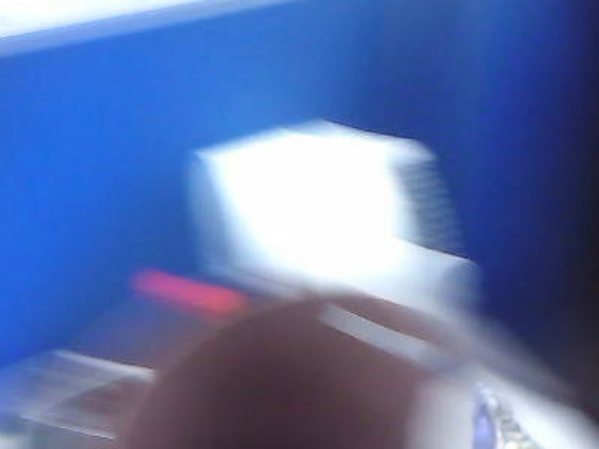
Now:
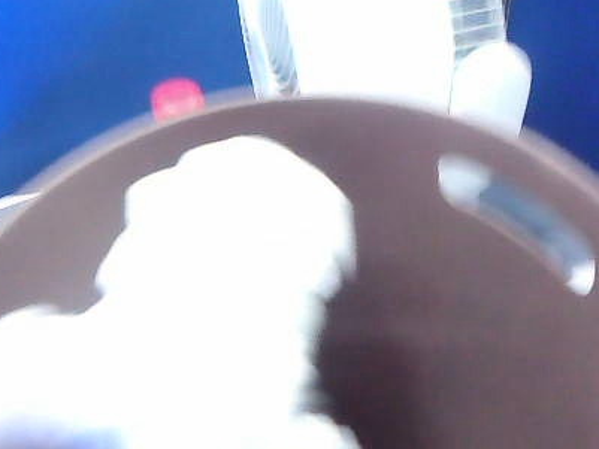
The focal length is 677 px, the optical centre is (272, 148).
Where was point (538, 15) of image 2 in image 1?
[458, 208]
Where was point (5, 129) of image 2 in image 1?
[48, 325]
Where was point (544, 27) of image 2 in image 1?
[463, 217]
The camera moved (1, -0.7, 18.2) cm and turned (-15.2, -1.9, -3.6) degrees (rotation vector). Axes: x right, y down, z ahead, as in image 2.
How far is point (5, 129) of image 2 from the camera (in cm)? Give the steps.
In image 1: (48, 325)
Lens distortion: small
Corrected for the turn = (48, 325) rotated by (15.2, 1.9, 3.6) degrees = (74, 128)
Shift in x = 74 - 5 = 69 px
Pixels from centre = 74 - 272 = -198 px
Depth = (focal length * move right - pixels from centre * move ahead) / shift = (677 * 1 - (-198) * 18.2) / 69 = (677 - (-3603.6)) / 69 = 4280.6 / 69 = 62.0 cm
